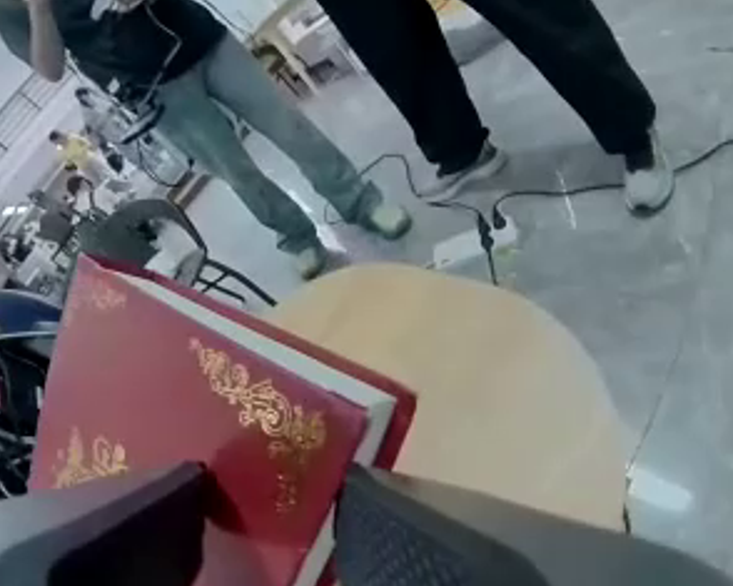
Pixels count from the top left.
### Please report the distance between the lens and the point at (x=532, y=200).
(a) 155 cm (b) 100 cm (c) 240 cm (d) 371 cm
(b)

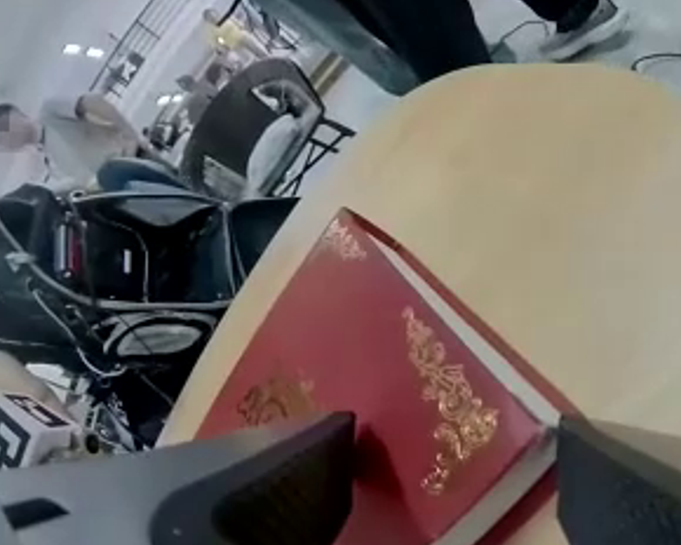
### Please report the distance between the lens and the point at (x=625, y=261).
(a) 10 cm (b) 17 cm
(a)

